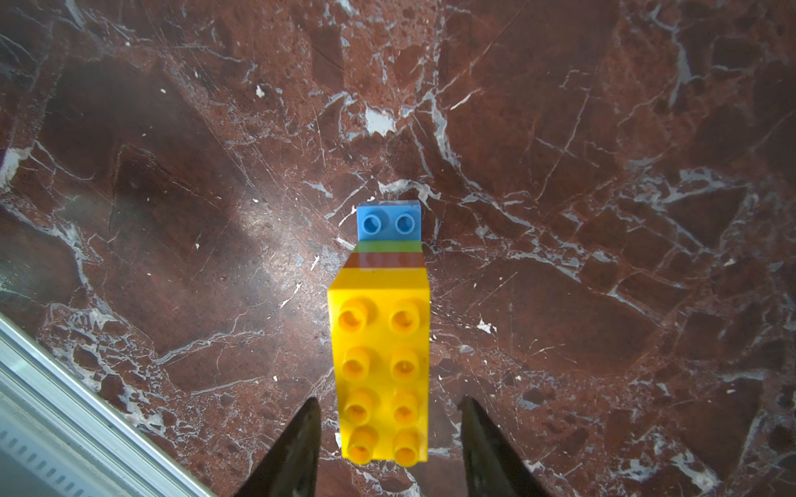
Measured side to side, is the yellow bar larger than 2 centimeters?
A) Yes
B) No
A) Yes

